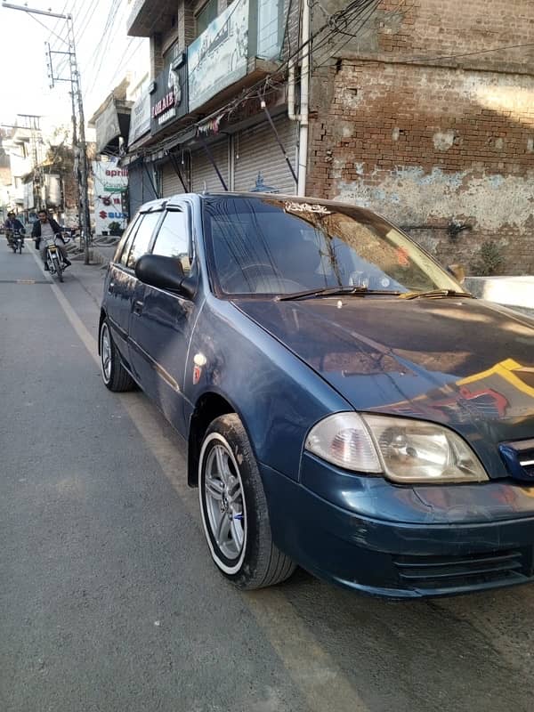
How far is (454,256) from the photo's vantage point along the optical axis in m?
10.3

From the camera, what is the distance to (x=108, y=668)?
212cm

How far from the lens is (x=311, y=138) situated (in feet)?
31.2

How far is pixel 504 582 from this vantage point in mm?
1973

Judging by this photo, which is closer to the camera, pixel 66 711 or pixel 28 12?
pixel 66 711

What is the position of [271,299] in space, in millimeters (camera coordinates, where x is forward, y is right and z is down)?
(2984, 21, -300)

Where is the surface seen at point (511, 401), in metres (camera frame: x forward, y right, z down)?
(2.06, 0.90, 0.17)

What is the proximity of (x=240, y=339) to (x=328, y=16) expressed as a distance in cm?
864

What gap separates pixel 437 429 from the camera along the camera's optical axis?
6.43 ft

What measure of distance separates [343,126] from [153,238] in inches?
253

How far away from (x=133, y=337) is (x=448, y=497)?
3.01 meters

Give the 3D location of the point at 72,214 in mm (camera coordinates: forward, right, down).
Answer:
(51219, -17712, -12848)

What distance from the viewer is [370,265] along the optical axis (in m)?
3.52

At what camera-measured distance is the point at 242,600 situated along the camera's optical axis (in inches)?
101

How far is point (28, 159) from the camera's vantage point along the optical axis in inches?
2977

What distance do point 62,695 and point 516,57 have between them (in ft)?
37.2

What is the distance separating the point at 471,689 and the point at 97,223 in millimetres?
28935

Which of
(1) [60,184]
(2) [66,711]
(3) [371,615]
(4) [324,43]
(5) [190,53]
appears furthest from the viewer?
(1) [60,184]

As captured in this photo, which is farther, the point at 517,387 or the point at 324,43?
the point at 324,43

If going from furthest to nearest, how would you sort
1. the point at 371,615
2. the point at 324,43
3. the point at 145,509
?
the point at 324,43 → the point at 145,509 → the point at 371,615

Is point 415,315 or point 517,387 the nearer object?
point 517,387

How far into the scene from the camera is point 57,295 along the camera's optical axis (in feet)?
42.8

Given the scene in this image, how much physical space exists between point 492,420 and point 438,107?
9250 mm
